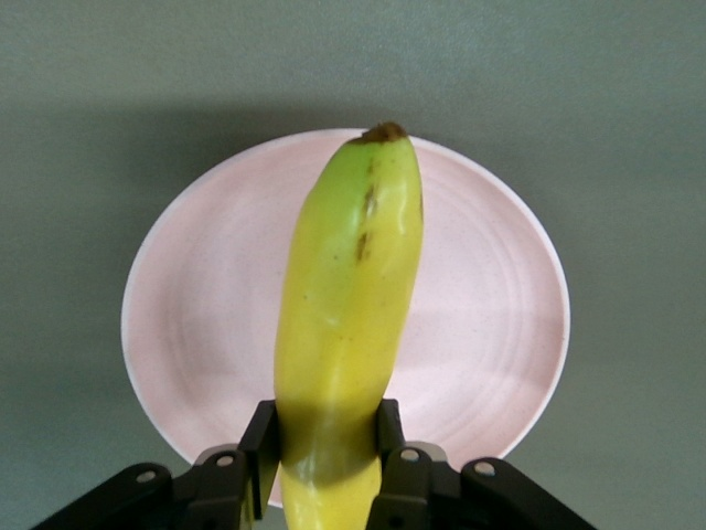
**Question:** If I'm looking through this camera, how far away is the spot at pixel (x=414, y=343)?
**Answer:** approx. 8.5 inches

**Question:** At what distance from the camera does the spot at pixel (x=626, y=42) appear?
**Answer:** approx. 6.7 inches

**Question:** Taking the spot at pixel (x=447, y=167) as the closer one, how much farther is the spot at pixel (x=562, y=234)?
**Answer:** approx. 1.2 inches

**Question:** How much distance separates the camera from the spot at pixel (x=131, y=308)?
**Answer:** approx. 7.2 inches

**Question:** distance camera the spot at pixel (x=182, y=141)
**Answer:** approx. 7.0 inches

